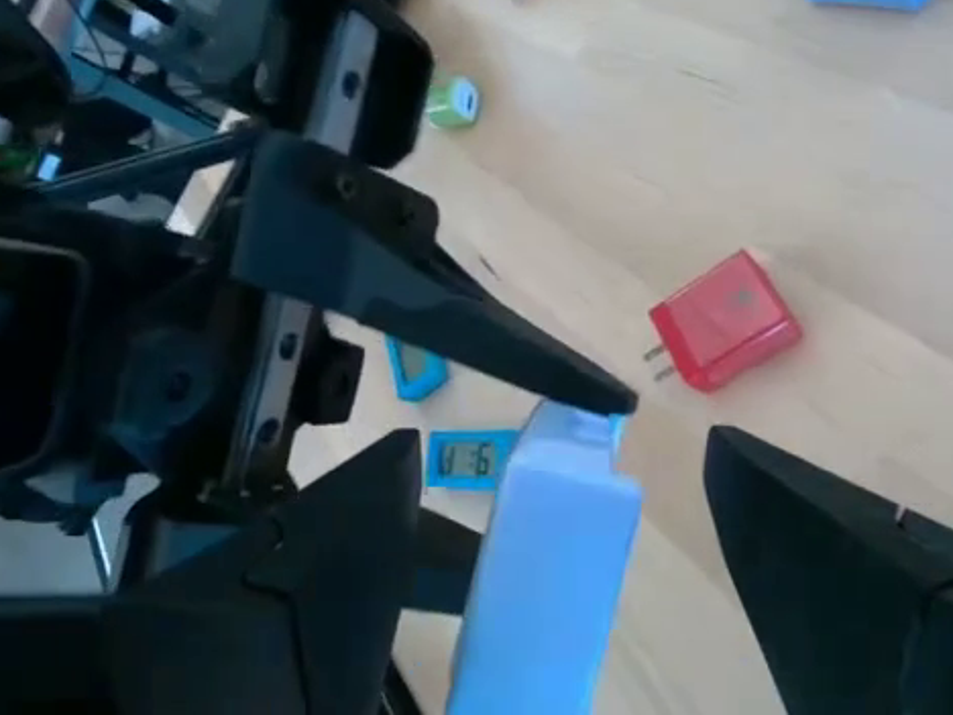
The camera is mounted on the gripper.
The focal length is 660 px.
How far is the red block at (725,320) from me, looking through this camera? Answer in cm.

30.7

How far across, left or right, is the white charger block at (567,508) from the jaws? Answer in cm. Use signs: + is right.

-0.4

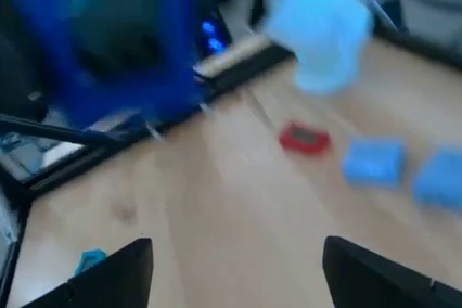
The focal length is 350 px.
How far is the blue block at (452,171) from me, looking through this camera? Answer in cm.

32.9

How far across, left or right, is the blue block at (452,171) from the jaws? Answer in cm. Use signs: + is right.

+21.8

